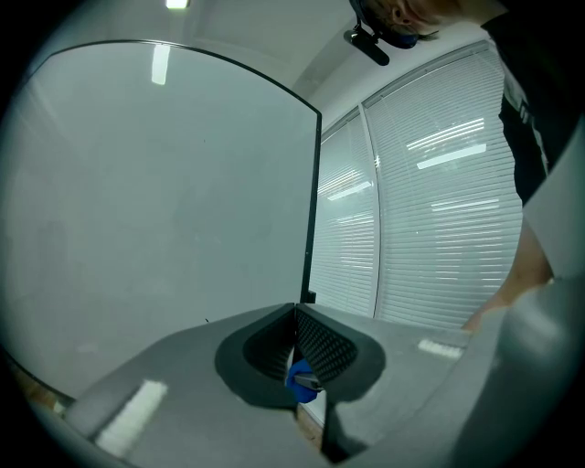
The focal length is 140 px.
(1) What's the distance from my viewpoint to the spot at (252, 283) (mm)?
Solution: Roughly 257 millimetres from the viewpoint.
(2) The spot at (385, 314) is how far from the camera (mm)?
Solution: About 522 millimetres from the camera.
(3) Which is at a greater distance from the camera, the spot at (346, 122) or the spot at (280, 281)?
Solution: The spot at (346, 122) is deeper.
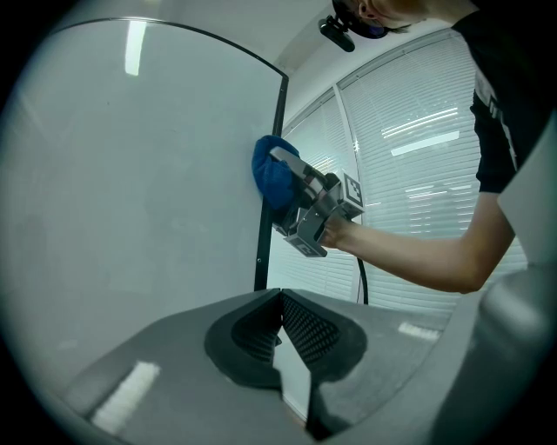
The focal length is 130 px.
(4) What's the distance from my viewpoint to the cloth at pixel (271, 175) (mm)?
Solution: Roughly 183 millimetres from the viewpoint.
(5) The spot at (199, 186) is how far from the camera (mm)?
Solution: About 154 millimetres from the camera.
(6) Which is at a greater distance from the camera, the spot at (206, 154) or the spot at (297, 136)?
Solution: The spot at (297, 136) is deeper.
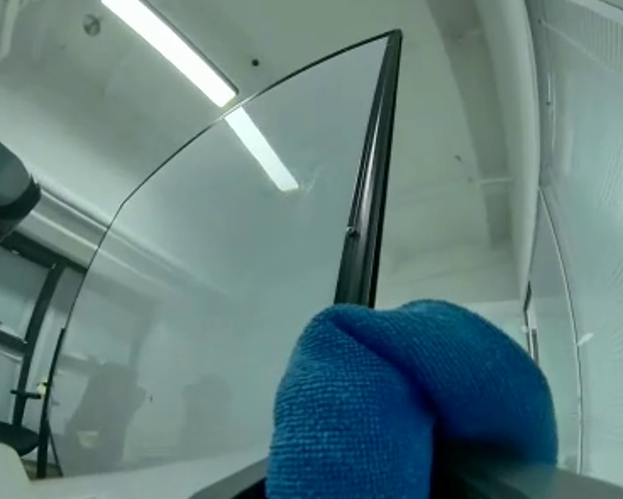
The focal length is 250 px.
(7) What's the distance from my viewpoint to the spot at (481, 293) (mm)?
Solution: Roughly 2288 millimetres from the viewpoint.
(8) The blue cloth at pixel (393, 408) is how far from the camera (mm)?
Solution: About 57 millimetres from the camera.
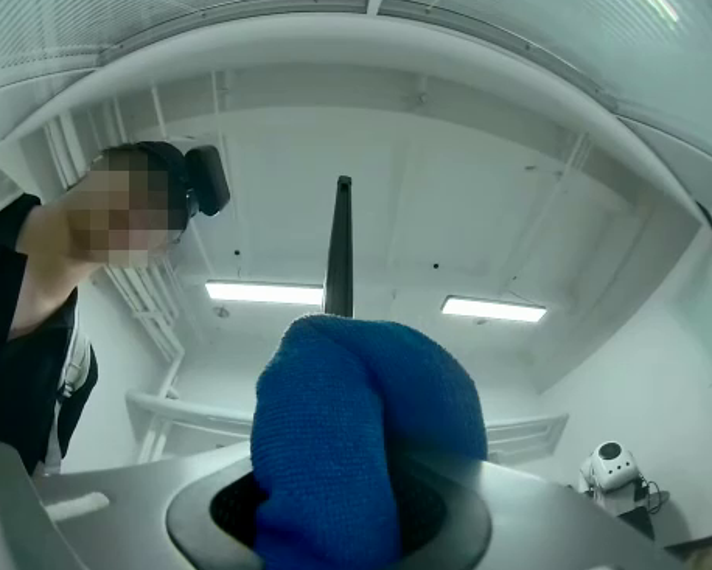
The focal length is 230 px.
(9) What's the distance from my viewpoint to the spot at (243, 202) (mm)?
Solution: Roughly 1763 millimetres from the viewpoint.
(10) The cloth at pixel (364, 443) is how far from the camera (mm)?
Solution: About 58 millimetres from the camera.
